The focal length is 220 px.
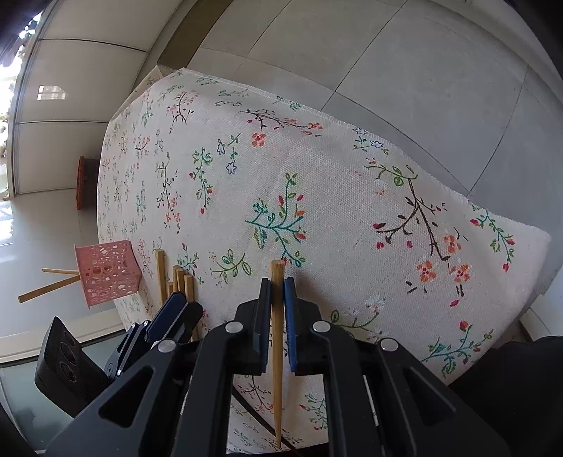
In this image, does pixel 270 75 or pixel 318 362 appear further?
pixel 270 75

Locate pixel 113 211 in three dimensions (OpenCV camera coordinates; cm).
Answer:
(-32.1, -4.1, 33.6)

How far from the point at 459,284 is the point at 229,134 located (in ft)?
0.544

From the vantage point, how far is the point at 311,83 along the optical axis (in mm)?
355

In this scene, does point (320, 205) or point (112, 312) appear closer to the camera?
point (320, 205)

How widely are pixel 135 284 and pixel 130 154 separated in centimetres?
20.7

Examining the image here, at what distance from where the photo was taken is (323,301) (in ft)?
0.383

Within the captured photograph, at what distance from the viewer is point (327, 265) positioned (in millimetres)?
113

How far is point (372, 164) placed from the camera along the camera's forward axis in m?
0.103

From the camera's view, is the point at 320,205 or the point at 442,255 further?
the point at 320,205

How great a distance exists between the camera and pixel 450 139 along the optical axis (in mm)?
239

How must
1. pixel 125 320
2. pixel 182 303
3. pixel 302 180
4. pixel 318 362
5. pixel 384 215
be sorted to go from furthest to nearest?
pixel 125 320 > pixel 182 303 > pixel 302 180 > pixel 384 215 > pixel 318 362

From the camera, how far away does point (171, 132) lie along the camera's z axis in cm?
18.5

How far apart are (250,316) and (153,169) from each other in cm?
21.1

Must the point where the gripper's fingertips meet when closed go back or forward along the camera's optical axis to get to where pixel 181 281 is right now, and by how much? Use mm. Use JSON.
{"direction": "forward", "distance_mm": 68}

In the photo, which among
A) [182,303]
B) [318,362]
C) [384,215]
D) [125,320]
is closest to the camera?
[318,362]

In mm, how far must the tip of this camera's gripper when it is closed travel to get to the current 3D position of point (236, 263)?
41

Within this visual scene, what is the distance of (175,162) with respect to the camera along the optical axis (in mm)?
185

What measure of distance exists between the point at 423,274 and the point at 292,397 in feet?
0.469

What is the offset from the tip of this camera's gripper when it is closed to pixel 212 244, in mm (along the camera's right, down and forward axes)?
(-53, -27, 36)

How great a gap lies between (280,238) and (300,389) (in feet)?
0.392

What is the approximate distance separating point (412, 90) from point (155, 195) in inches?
16.51

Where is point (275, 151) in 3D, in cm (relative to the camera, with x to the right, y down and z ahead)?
(-0.1, -4.8, 12.1)

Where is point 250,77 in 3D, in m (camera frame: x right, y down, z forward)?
(-0.069, -0.383, 0.435)

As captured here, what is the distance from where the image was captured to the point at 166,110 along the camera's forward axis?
189mm

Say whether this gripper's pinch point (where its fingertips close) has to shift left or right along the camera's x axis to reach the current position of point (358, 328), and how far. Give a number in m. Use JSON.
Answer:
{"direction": "right", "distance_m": 0.043}

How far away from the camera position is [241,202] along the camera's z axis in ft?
0.466
